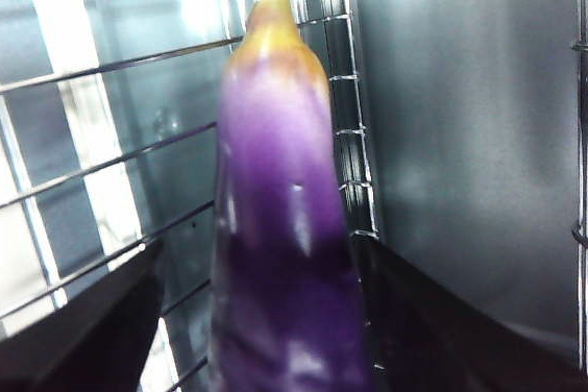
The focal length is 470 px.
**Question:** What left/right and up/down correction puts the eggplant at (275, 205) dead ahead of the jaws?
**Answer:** right: 0.1 inches, up: 0.8 inches

